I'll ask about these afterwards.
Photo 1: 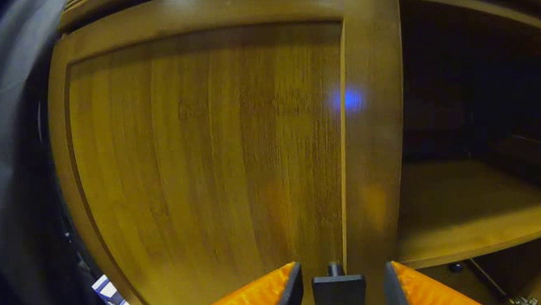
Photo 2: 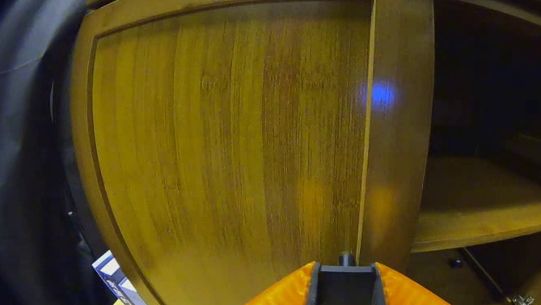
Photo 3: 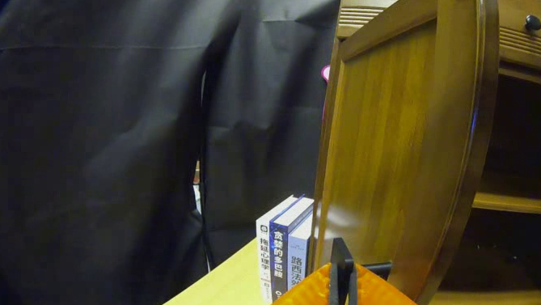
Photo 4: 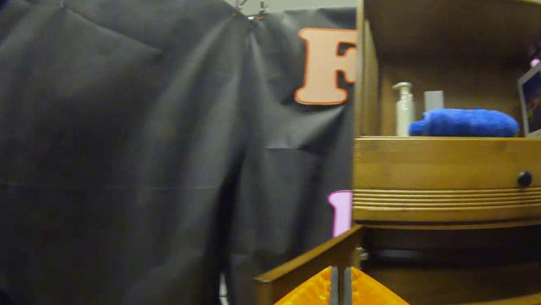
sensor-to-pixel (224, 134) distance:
23 inches
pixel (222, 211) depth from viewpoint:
23 inches
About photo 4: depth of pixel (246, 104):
25 inches
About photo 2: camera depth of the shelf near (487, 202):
7 inches
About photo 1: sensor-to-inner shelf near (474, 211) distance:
7 inches
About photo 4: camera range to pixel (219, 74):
24 inches
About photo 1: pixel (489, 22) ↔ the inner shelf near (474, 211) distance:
8 inches
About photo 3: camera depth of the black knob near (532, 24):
6 inches
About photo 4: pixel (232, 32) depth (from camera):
26 inches
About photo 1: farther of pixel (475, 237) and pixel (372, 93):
pixel (475, 237)
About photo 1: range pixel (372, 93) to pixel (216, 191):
4 inches
